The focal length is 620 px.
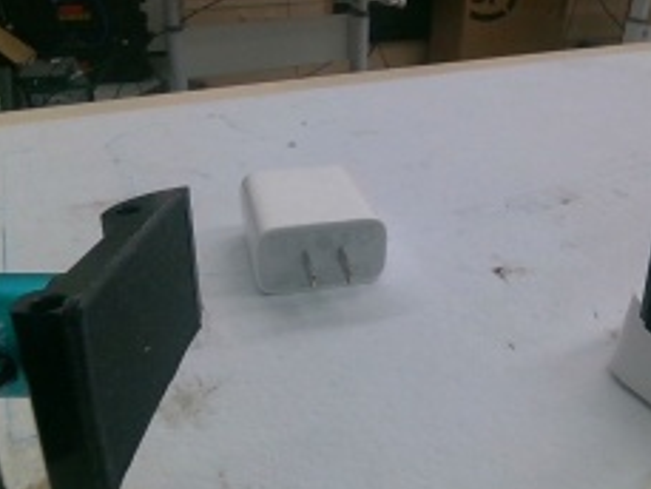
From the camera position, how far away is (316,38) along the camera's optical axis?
186.9 cm

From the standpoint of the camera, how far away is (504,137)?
0.36 metres

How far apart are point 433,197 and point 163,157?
0.478 feet

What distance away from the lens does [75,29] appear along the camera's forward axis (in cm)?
254.6

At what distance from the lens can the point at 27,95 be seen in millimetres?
1533

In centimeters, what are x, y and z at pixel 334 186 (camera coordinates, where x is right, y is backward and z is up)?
(0.4, -24.0, 2.3)

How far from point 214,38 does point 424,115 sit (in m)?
1.50

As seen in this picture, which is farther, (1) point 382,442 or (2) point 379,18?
(2) point 379,18

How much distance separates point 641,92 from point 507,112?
0.12 meters

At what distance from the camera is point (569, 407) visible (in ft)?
0.58

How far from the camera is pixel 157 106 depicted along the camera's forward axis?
40.7cm

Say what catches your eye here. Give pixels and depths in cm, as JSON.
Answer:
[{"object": "white charger", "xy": [314, 228], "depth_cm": 21.4}]

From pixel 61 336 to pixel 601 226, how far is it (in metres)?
0.25

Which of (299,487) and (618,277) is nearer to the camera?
(299,487)

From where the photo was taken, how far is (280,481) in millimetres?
158

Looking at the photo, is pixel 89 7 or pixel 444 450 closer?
pixel 444 450

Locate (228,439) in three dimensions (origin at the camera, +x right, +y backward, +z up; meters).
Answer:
(-0.026, -0.170, -0.052)

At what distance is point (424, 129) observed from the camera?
37.2cm
